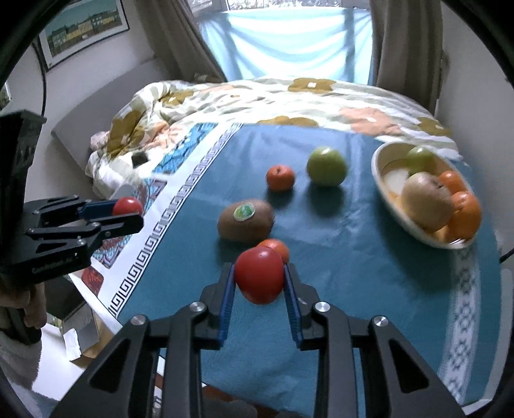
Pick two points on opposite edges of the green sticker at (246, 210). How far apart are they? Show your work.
Real span ≈ 2.4 cm
Edges: (233, 217), (254, 207)
Span in pixels = √((254 - 233)² + (217 - 207)²) = 23 px
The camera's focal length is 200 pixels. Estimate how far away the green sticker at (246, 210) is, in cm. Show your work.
Distance from the camera = focal length · real span / span in pixels = 200 · 2.4 / 23 = 20.9 cm
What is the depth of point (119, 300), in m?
0.201
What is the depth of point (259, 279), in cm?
10.5
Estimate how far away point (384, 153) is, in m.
0.242
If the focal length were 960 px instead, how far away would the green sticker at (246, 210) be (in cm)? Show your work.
Distance from the camera = focal length · real span / span in pixels = 960 · 2.4 / 23 = 100.2 cm
